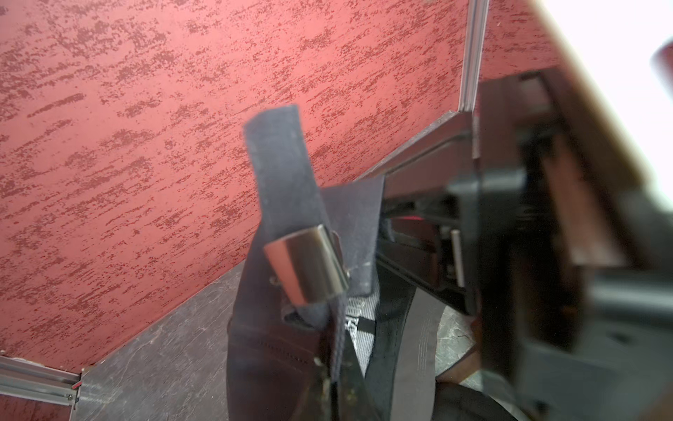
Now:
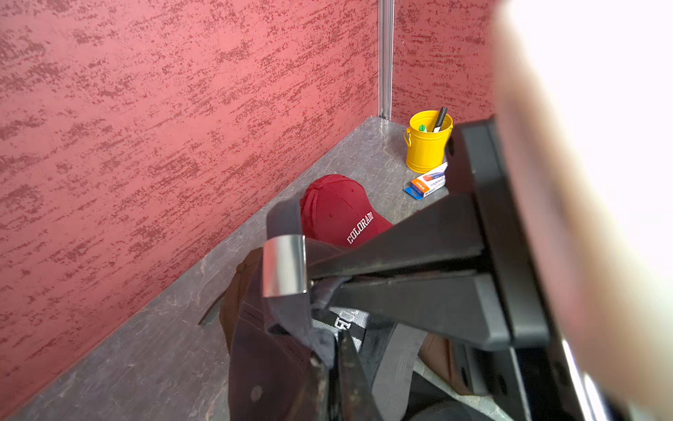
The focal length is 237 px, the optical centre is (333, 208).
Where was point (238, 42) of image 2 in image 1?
[321, 29]
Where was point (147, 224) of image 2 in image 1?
[227, 202]
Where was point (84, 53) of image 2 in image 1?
[193, 41]
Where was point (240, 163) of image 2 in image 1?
[311, 153]
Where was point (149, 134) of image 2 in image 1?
[236, 118]
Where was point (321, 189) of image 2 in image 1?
hidden
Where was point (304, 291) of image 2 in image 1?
moved
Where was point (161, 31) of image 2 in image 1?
[255, 20]
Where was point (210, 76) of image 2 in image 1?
[292, 64]
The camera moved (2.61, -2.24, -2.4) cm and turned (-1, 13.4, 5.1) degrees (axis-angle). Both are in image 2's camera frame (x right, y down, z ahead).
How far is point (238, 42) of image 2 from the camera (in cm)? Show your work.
Same point in image 1: (321, 29)
Lens distortion: small, but non-square pixels can throw off triangulation
Estimated depth ≈ 42.8 cm
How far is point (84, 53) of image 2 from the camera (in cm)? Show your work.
Same point in image 1: (193, 41)
Lens distortion: small, but non-square pixels can throw off triangulation
Estimated depth ≈ 30.6 cm
